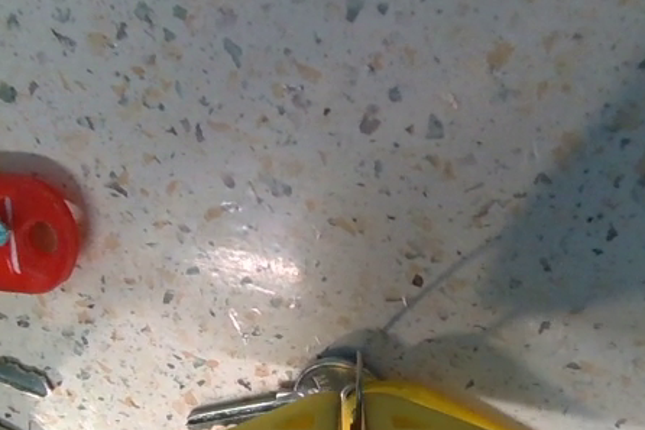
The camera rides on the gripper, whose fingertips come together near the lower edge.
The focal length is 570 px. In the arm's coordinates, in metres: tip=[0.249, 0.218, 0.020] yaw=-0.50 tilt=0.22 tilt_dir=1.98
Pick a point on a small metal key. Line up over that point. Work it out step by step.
Small metal key: at (330, 372)
Where the gripper would land: (361, 384)
Offset right in the picture: about -0.005 m
Offset up in the picture: about 0.002 m
Picture right, in the arm's axes = (cos(yaw), sin(yaw)) = (cos(-0.50), sin(-0.50)) = (0.878, -0.479)
Picture up, in the arm's axes = (-sin(yaw), cos(yaw)) = (0.479, 0.878)
Move = offset right * picture right + offset up * picture up = -0.005 * (0.878, -0.479) + 0.002 * (0.479, 0.878) = (-0.003, 0.004) m
Target = tip + move = (0.249, 0.218) + (-0.003, 0.004) = (0.246, 0.222) m
Distance to move = sqrt((-0.003)^2 + 0.004^2) = 0.005 m
Lined up before moving (within 0.02 m)? 0.005 < 0.02, so yes
